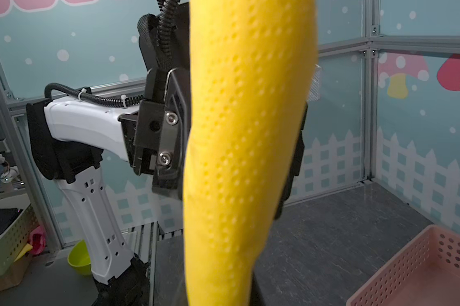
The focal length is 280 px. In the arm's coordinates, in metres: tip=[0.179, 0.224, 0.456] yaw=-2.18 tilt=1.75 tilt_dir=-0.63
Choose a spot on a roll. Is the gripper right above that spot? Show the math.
Roll: at (246, 94)
Where the gripper would land: below the picture
Gap right in the picture ~ 0.014 m
Gap up in the picture ~ -0.025 m, ignoring height (the point only appears above the landing spot because of the viewpoint)
Picture right, in the arm's axes = (cos(yaw), sin(yaw)) = (cos(-2.18), sin(-2.18)) = (-0.572, -0.820)
Picture up, in the arm's axes = (-sin(yaw), cos(yaw)) = (0.820, -0.572)
Move = gap right * picture right + gap up * picture up = 0.014 * (-0.572, -0.820) + (-0.025) * (0.820, -0.572) = (-0.029, 0.003) m
Goal = tip + move = (0.179, 0.224) + (-0.029, 0.003) = (0.150, 0.227) m
Distance to move = sqrt((-0.029)**2 + 0.003**2) = 0.029 m
Lined up (within 0.02 m)? 0.029 >= 0.02, so no
